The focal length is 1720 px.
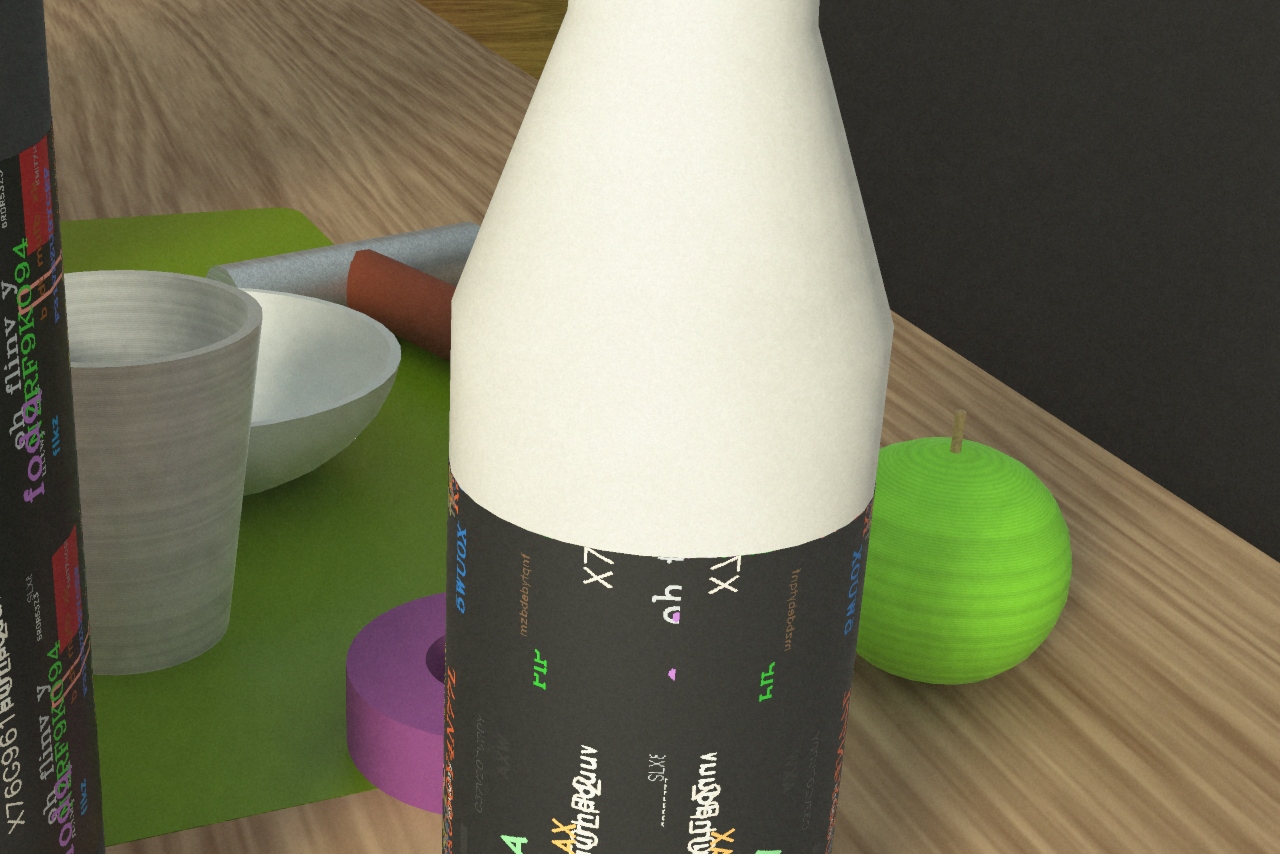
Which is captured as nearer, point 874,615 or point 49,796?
point 49,796

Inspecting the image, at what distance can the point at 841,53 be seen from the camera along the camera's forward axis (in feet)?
3.510

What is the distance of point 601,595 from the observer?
0.219m

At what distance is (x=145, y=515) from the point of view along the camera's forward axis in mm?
380

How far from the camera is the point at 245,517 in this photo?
0.479 metres

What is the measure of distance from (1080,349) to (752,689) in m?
0.676

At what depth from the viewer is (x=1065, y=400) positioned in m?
0.881

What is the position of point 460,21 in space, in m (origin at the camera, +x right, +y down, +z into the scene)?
(-0.359, -0.812, 3.447)

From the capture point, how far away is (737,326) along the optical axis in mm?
207

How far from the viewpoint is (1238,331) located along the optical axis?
29.75 inches

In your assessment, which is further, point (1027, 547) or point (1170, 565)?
point (1170, 565)

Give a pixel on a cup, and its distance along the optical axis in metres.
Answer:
[160,457], 0.375 metres

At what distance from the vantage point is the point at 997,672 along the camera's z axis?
40.3 centimetres

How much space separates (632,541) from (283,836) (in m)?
0.164

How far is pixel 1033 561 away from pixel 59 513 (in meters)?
0.225

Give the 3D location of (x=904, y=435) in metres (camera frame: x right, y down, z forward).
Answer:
(0.087, 0.003, 0.564)

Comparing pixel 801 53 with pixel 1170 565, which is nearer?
pixel 801 53

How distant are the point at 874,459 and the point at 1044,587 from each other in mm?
175
